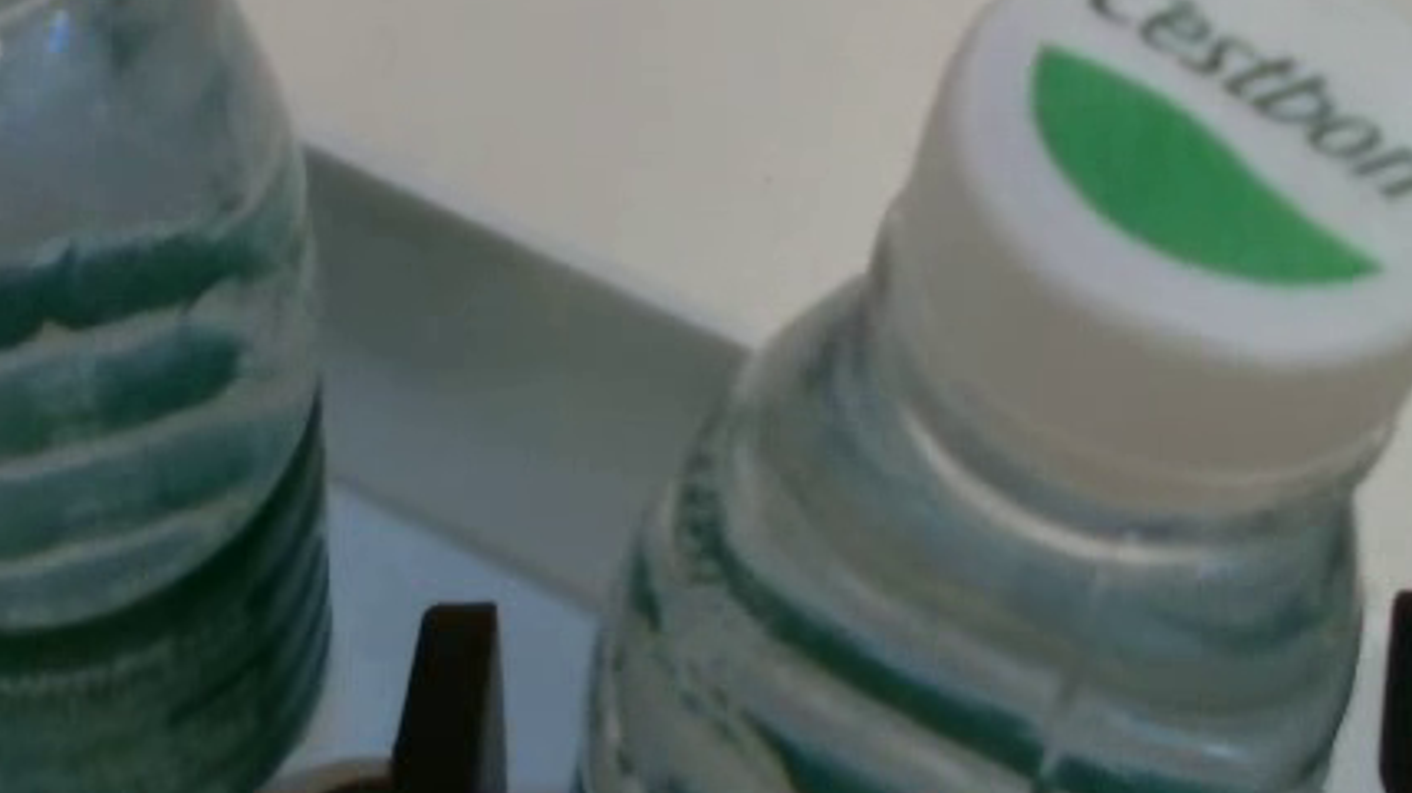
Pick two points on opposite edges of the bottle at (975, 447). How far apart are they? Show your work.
True size ≈ 4.5 cm
Endpoints: (743, 375), (1353, 566)
Apparent size = √((1353 − 743)² + (566 − 375)²) = 639 px
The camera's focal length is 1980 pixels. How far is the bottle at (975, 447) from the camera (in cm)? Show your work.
Distance from the camera = focal length × true size ÷ apparent size = 1980 × 4.5 ÷ 639 = 13.9 cm
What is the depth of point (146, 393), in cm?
17.6
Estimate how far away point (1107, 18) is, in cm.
11.9
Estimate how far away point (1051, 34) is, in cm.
11.8
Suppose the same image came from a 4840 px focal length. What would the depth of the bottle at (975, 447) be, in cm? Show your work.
Distance from the camera = focal length × true size ÷ apparent size = 4840 × 4.5 ÷ 639 = 34.1 cm
